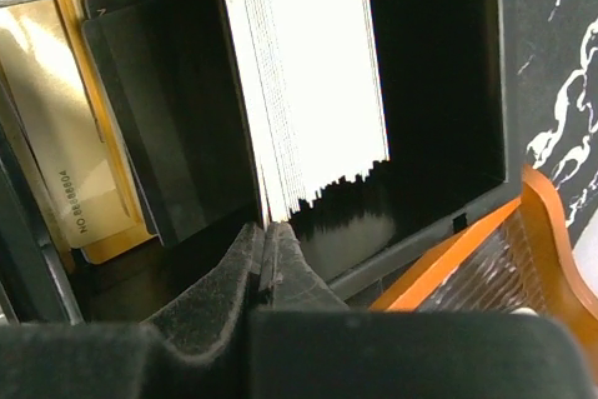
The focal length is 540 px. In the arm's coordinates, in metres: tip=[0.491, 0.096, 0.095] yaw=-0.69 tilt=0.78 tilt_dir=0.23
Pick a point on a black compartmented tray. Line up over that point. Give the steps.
Black compartmented tray: pixel (460, 104)
Going straight down, the gripper lands at: (186, 179)
Gap right in the image ≈ 0.104 m
Gap up in the image ≈ 0.023 m
Image right, in the arm's axes = (cos(yaw), sin(yaw)) = (cos(-0.69), sin(-0.69)) = (0.771, -0.637)
Image up, in the arm's axes = (-sin(yaw), cos(yaw)) = (0.637, 0.771)
Move = gap right × image right + gap up × image up = 0.104 × (0.771, -0.637) + 0.023 × (0.637, 0.771) = (0.095, -0.049) m
New position = tip + move = (0.491, 0.096) + (0.095, -0.049) = (0.586, 0.047) m
Distance to move = √(0.095² + (-0.049)²) = 0.107 m
Lined up before the move (within 0.02 m)? 0.107 ≥ 0.02, so no
